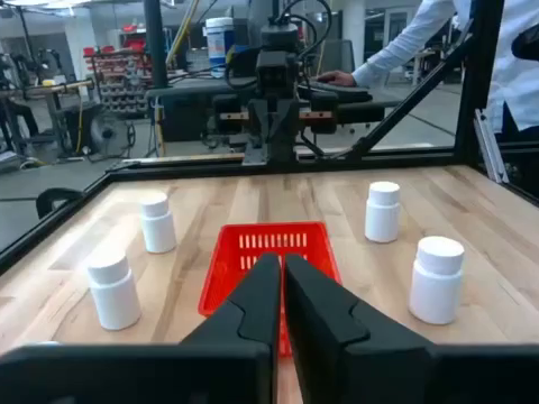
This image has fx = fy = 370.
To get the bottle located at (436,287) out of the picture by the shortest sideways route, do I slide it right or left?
right

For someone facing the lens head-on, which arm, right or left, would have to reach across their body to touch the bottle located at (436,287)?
right

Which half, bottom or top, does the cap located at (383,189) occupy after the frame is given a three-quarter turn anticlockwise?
bottom

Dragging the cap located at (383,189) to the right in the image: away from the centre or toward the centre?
away from the centre

